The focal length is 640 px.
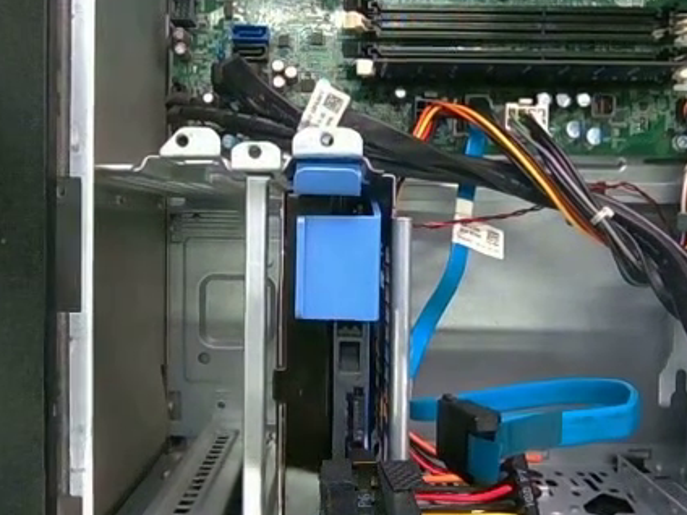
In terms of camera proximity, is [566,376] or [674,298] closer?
[674,298]

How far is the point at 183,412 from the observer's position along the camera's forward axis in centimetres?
31.7

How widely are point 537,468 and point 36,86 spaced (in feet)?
0.906

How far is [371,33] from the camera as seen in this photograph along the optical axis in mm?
289

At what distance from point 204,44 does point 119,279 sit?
12.7 centimetres

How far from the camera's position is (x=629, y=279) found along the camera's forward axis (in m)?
0.254

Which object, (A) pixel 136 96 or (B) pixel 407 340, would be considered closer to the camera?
(B) pixel 407 340

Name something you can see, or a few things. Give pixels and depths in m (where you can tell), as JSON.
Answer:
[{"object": "disk", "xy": [339, 365], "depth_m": 0.169}, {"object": "blue data cable", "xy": [541, 412]}, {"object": "red-yellow-black power leads", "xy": [460, 486], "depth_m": 0.175}, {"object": "drive cage", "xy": [206, 331], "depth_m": 0.319}]

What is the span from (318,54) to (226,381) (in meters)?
0.165

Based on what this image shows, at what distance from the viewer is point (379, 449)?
0.574ft

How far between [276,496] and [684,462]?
238 mm

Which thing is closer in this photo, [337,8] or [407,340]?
[407,340]

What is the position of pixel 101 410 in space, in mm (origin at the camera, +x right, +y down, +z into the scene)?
(-79, 50, 208)

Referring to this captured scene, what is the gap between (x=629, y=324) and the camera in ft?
1.063

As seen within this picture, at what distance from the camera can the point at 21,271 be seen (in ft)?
0.476

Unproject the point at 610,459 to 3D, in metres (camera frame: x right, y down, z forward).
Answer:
(0.132, 0.100, 0.321)

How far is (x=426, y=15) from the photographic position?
29.3 cm

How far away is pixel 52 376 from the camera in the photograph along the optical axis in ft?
0.489
